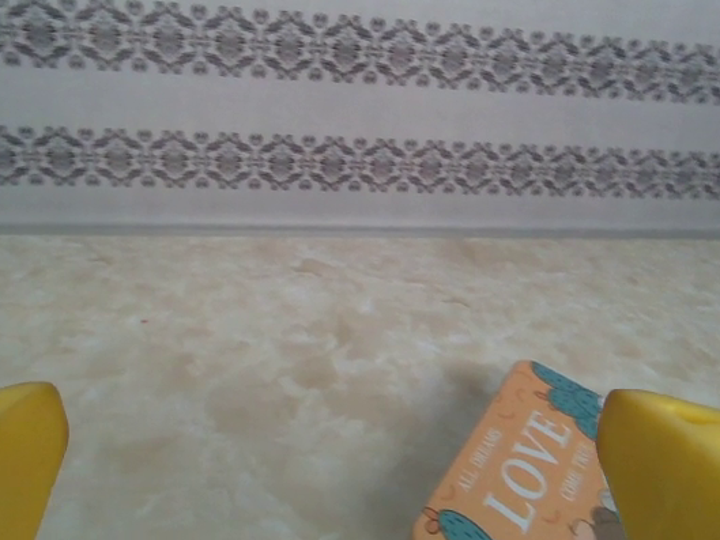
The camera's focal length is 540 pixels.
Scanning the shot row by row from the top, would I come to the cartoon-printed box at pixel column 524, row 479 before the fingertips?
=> no
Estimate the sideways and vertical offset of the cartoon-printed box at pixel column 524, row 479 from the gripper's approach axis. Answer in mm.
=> 113 mm right, 199 mm down
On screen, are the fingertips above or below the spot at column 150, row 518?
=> above
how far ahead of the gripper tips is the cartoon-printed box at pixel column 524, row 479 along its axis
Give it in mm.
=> 142 mm
